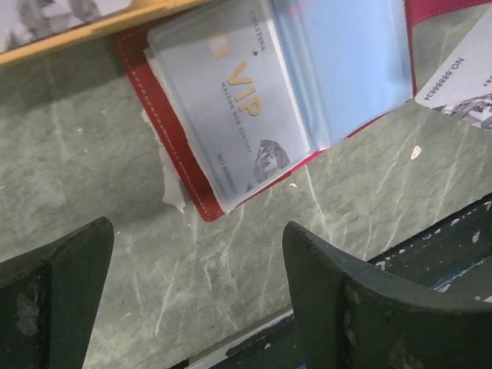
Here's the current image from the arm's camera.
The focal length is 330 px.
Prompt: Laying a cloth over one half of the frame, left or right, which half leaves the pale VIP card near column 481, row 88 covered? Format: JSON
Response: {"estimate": "right"}

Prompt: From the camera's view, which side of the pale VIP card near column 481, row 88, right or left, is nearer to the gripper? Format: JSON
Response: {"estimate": "left"}

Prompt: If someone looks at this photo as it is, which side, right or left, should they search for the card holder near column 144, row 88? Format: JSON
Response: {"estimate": "left"}

